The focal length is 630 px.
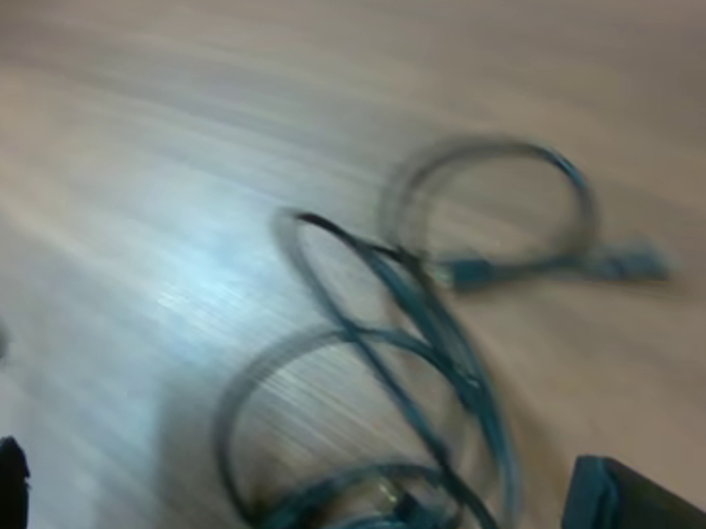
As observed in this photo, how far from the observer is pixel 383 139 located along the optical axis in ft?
1.360

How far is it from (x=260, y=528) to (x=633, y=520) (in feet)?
0.841

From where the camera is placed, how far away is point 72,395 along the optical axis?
0.363m

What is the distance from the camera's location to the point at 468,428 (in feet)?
1.022

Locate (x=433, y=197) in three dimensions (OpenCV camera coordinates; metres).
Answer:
(0.048, -0.041, 0.384)

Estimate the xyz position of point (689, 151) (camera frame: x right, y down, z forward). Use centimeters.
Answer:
(18.9, -6.4, 36.5)

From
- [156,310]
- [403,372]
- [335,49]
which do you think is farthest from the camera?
[335,49]

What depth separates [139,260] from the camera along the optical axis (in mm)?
405

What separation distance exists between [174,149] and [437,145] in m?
0.192

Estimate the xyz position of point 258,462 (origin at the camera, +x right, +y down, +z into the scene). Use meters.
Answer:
(-0.049, 0.103, 0.322)

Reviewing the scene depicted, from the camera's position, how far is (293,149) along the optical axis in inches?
16.77

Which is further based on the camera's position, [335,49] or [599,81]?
[335,49]

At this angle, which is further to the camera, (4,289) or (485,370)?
(4,289)

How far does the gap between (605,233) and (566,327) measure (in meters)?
0.061

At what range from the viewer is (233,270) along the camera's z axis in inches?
15.16

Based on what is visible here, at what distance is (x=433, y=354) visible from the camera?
33.3cm

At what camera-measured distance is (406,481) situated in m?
0.304

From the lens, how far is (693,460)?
28.7cm

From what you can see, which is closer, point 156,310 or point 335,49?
point 156,310

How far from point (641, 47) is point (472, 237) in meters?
0.176

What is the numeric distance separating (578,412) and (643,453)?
0.031m

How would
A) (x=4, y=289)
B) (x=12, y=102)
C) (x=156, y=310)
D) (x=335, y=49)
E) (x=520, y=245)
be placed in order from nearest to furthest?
1. (x=520, y=245)
2. (x=156, y=310)
3. (x=4, y=289)
4. (x=335, y=49)
5. (x=12, y=102)

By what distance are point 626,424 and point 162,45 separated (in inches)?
17.52
